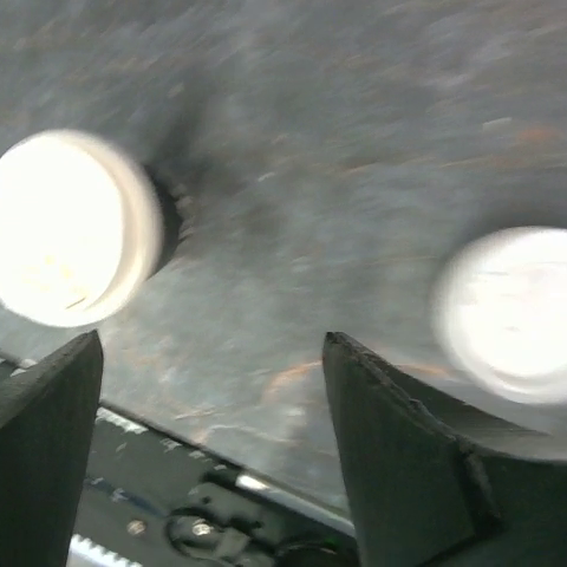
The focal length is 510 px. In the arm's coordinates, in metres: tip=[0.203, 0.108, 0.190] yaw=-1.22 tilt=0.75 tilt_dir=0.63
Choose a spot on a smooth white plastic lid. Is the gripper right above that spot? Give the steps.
Smooth white plastic lid: at (548, 304)
Where the gripper would land: (289, 263)
Gap right in the picture ≈ 0.141 m
Gap up in the picture ≈ -0.013 m
Picture right, in the arm's axes = (cos(yaw), sin(yaw)) = (cos(-1.22), sin(-1.22)) = (0.344, -0.939)
Picture up, in the arm's axes = (-sin(yaw), cos(yaw)) = (0.939, 0.344)
Move = gap right × picture right + gap up × picture up = 0.141 × (0.344, -0.939) + (-0.013) × (0.939, 0.344) = (0.036, -0.137) m
New position = tip + move = (0.203, 0.108) + (0.036, -0.137) = (0.239, -0.029) m
Length of the move = √(0.036² + (-0.137)²) = 0.142 m
Lined up (within 0.02 m)? 0.142 ≥ 0.02, so no
